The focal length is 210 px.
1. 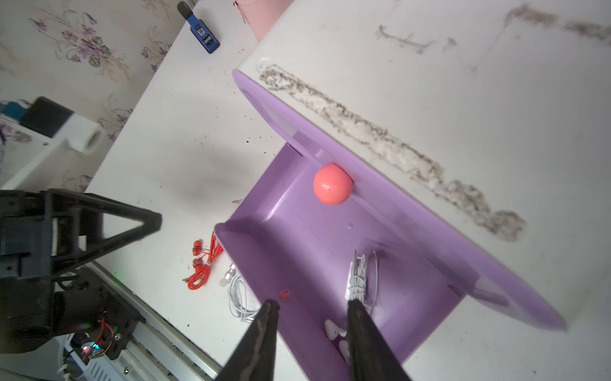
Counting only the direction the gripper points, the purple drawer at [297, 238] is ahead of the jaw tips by 6 in.
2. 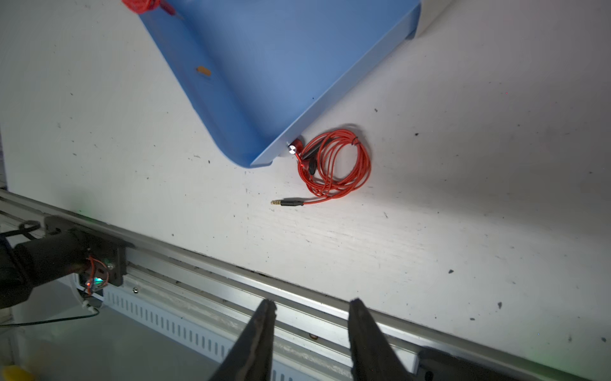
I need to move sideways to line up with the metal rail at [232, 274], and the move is 4 in to the left.
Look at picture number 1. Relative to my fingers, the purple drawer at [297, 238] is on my left.
